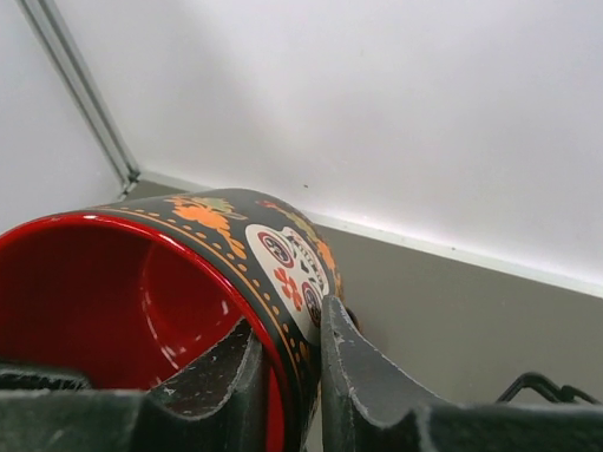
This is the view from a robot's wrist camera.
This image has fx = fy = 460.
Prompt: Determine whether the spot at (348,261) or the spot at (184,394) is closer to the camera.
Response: The spot at (184,394).

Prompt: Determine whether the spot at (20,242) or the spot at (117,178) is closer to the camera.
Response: The spot at (20,242).

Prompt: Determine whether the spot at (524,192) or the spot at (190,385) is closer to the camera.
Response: The spot at (190,385).

